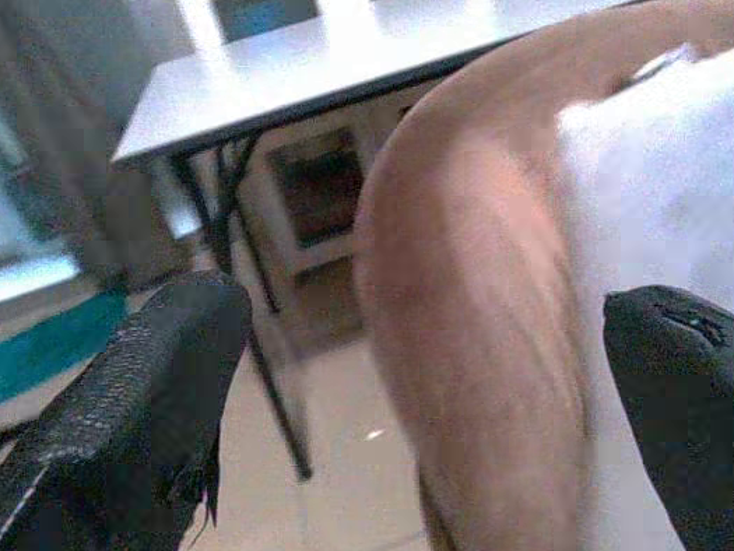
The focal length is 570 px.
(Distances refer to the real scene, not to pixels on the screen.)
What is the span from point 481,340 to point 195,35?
3.517 ft

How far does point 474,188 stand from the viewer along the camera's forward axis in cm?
54.3

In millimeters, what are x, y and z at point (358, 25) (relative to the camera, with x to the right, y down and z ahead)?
(-14, -454, 1025)

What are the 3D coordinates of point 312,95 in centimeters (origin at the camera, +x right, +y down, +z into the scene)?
(-6.9, -22.9, 72.5)

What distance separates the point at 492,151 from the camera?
0.58 metres

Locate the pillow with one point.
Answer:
(712,193)

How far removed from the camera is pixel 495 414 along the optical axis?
423mm

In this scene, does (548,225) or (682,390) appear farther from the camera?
(548,225)

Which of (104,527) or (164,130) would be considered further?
(164,130)

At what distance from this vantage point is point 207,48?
1.23 meters

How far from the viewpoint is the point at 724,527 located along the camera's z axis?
0.07 m

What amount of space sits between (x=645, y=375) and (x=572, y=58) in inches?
25.61

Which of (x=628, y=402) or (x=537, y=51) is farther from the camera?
(x=537, y=51)

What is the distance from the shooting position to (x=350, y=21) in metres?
1.09

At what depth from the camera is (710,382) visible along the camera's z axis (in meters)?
0.07

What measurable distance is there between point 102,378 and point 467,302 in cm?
40.7

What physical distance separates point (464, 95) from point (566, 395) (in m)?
0.34

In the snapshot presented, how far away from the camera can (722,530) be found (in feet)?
0.23
